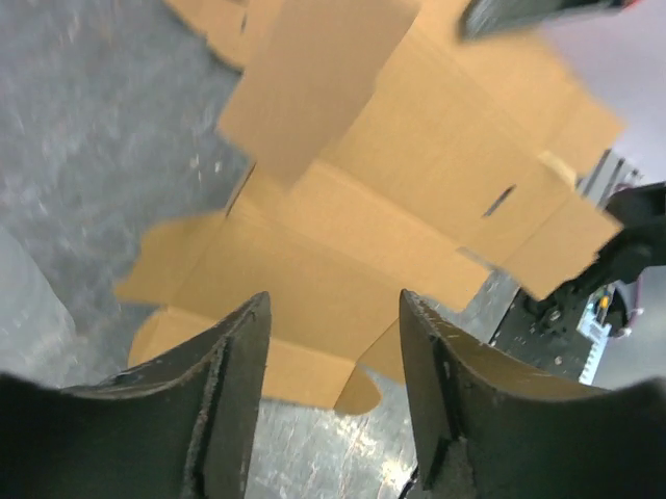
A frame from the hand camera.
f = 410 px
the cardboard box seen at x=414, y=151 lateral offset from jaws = 5.0 centimeters to the right
